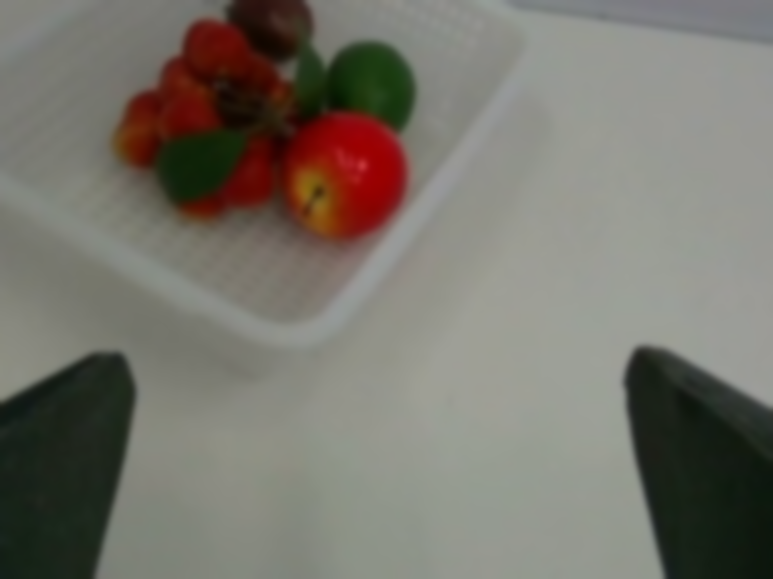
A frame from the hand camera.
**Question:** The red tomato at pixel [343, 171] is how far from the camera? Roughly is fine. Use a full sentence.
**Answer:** The estimated depth of the red tomato at pixel [343, 171] from the camera is 53 cm.

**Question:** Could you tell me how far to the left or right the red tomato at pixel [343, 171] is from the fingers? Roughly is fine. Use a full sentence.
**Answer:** The lateral move that lines the hand up with the red tomato at pixel [343, 171] is 2 cm to the left.

